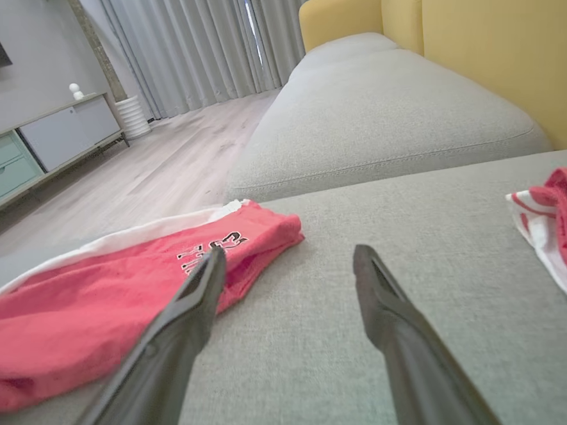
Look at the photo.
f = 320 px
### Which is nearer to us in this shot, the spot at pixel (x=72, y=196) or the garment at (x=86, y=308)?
The garment at (x=86, y=308)

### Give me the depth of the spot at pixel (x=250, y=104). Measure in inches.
122.6 in

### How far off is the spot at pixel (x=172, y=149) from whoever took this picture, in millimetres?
2404 mm

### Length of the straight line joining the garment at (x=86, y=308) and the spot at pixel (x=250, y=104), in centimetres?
309.0 cm

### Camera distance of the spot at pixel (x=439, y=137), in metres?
0.492 m

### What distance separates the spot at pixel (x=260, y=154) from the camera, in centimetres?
61.7 cm

